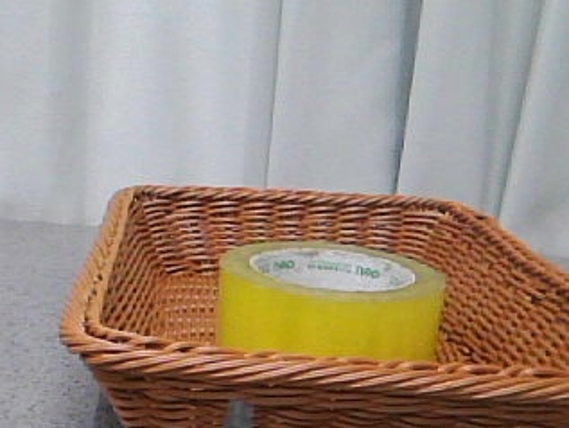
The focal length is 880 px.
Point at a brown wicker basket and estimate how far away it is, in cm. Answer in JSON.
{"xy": [548, 376], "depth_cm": 30.7}
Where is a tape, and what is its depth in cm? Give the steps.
Position in the image: (316, 297)
Edges: (220, 293), (442, 305)
Apparent size = sqrt((442 - 220)**2 + (305 - 293)**2) = 222 px
Real size ~ 10.5 cm
Distance from the camera = focal length * real size / apparent size = 880 * 10.5 / 222 = 41.6 cm
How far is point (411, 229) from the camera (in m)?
0.614
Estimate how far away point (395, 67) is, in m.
0.751
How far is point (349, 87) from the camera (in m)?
0.752
